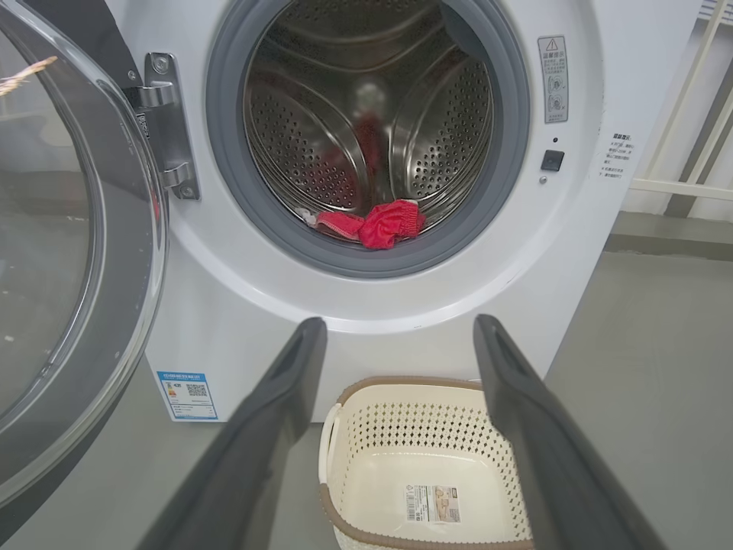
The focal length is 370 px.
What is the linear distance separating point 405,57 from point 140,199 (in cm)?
56.0

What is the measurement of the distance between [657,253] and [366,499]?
4.807ft

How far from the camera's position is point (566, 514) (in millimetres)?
51

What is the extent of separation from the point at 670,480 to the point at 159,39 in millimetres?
939

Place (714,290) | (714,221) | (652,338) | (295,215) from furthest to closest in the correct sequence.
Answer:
(714,221)
(714,290)
(652,338)
(295,215)

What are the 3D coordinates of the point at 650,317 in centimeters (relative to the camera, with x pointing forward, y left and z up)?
(98.5, -82.1, -12.2)

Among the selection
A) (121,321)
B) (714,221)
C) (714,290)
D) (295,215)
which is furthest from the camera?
(714,221)

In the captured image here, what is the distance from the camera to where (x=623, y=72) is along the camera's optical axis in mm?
350

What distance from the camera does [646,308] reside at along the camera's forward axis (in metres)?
1.03

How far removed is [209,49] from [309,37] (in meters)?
0.36

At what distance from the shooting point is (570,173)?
0.42 meters

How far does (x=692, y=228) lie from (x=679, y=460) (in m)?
1.27

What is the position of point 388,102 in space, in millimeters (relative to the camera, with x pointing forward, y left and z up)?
(716, -43, 325)

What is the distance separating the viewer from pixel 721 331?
938 millimetres

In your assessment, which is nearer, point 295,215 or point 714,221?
point 295,215

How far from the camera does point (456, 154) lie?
2.483 feet

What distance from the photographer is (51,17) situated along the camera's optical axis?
25.4 centimetres

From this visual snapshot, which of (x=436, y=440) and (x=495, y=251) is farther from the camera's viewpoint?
(x=436, y=440)

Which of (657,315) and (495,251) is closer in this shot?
(495,251)

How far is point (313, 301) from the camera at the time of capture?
513mm

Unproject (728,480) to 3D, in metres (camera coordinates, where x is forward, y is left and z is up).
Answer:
(0.560, -0.643, -0.364)

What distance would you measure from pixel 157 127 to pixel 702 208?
6.686ft

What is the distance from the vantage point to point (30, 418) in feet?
0.86
